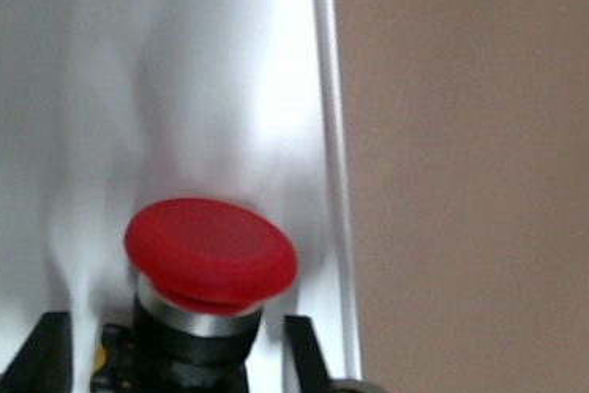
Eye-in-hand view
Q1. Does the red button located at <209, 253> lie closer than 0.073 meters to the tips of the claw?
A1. yes

